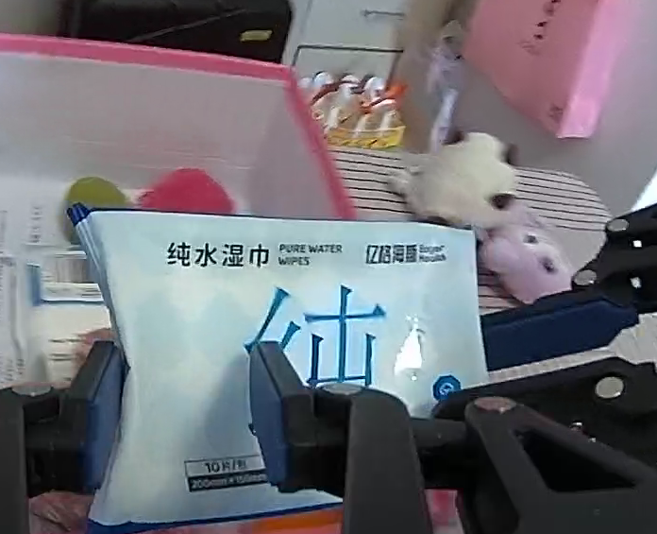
Tell me how far it is between pixel (476, 14) and pixel (295, 468). Report lengths in millimeters.
Close to 1287 mm.
how far away is pixel (414, 465) from pixel (483, 0)
Report lengths in millimeters.
Close to 1283 mm.
Along the viewing direction, how far away is pixel (414, 465)? Report lengths in millimeters.
Roughly 88 mm from the viewpoint.
Report the point-to-point distance between pixel (42, 360) and pixel (183, 294). Report lengths in millimeters.
Looks like 193 mm.
what depth is pixel (335, 138) at
Report lengths in millimeters.
Estimated at 1418 mm.
Report the depth value at pixel (183, 294). Report lengths in millimeters.
Close to 166 mm.
